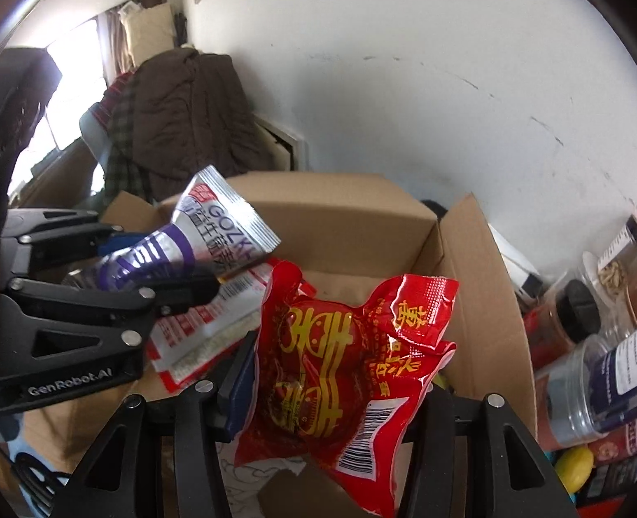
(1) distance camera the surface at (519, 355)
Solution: 81 millimeters
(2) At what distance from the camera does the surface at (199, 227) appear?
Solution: 119 millimeters
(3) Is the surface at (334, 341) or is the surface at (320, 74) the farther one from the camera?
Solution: the surface at (320, 74)
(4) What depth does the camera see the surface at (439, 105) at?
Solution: 291 millimeters
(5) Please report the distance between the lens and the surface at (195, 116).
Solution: 517 millimeters
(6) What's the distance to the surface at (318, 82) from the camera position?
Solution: 497 millimeters
